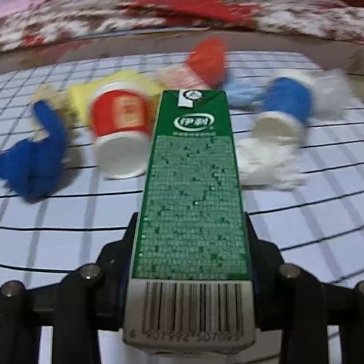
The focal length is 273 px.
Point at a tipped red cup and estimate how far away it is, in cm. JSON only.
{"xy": [120, 131], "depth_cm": 22.3}
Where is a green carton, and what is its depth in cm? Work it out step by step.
Position in the image: (192, 185)
Edges: (139, 220), (245, 219)
Apparent size = √((245 − 139)² + (220 − 219)²) = 106 px
Real size ≈ 3.7 cm
Depth = focal length × real size / apparent size = 273 × 3.7 / 106 = 9.5 cm
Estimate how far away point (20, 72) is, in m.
0.475
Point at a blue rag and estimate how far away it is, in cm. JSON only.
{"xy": [37, 158], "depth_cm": 20.9}
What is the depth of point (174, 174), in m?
0.107
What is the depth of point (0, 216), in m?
0.200
